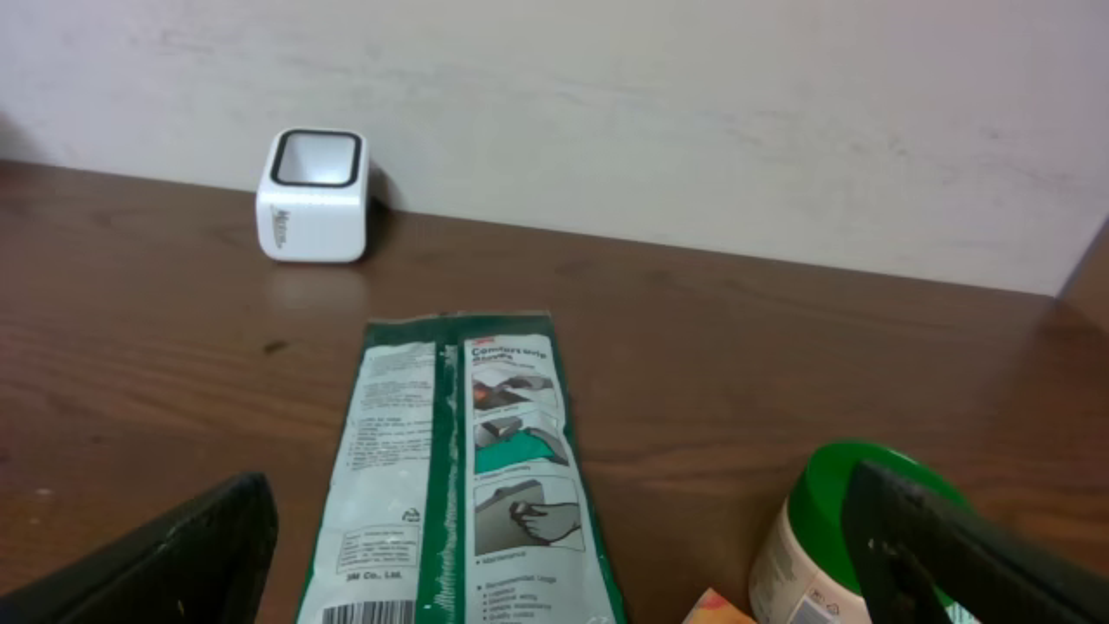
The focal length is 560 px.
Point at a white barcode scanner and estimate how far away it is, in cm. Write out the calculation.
Pixel: (309, 201)
Endpoints: (257, 192), (366, 198)
Apparent span = sqrt((366 - 257)^2 + (198 - 192)^2) = 109 px
True span ≈ 8.8 cm
Distance from the camera = focal length * true span / apparent span = 560 * 8.8 / 109 = 45.2 cm
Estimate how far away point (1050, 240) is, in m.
0.594
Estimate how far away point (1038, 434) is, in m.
0.408
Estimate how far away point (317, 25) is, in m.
0.534
